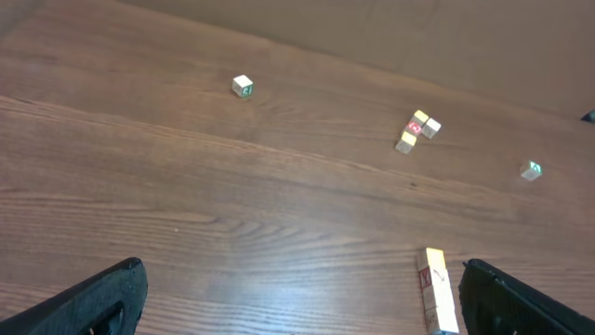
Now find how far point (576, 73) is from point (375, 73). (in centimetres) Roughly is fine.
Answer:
58 cm
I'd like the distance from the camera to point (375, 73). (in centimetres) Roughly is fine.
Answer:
82 cm
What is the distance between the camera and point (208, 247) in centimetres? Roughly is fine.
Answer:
43 cm
